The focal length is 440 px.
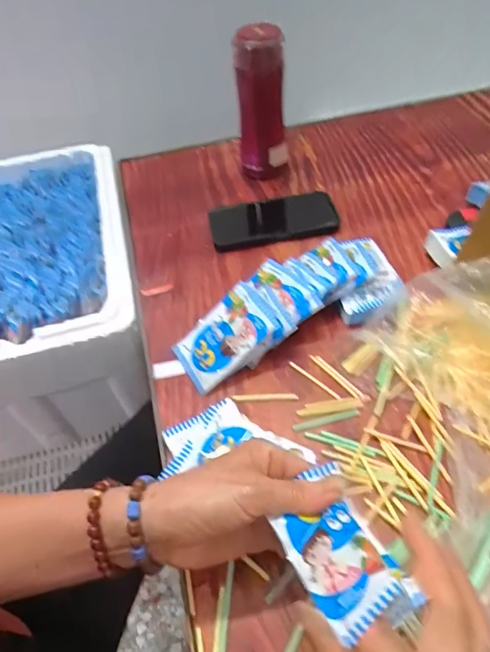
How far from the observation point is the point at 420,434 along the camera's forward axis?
1.269 feet

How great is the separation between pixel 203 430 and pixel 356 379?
156 millimetres

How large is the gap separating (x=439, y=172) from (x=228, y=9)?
0.372 metres

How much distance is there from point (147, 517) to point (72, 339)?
27.8 centimetres

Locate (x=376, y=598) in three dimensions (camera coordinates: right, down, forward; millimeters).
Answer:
(63, 132, 212)

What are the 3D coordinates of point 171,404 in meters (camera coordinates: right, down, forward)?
(-0.072, 0.077, 0.430)

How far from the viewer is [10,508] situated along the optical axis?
0.940 feet

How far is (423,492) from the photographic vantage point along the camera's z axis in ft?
1.163

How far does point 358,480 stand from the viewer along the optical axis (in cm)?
36.6

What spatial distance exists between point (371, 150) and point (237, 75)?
0.784 feet

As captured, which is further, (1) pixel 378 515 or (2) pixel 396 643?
(1) pixel 378 515

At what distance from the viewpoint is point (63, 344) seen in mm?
483

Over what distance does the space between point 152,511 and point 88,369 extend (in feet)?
1.006

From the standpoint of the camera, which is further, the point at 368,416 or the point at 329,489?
the point at 368,416

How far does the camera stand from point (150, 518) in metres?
0.261

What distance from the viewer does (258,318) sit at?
16.69 inches

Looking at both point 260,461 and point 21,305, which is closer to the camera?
point 260,461

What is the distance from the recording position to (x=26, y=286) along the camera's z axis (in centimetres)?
59.4

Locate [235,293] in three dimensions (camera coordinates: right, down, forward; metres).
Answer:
(-0.010, -0.034, 0.465)

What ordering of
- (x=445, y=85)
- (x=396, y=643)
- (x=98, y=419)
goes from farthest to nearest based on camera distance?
(x=445, y=85) > (x=98, y=419) > (x=396, y=643)

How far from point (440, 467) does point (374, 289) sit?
19.1 cm

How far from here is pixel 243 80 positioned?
565mm

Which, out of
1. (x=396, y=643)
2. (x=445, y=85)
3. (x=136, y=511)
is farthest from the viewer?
(x=445, y=85)
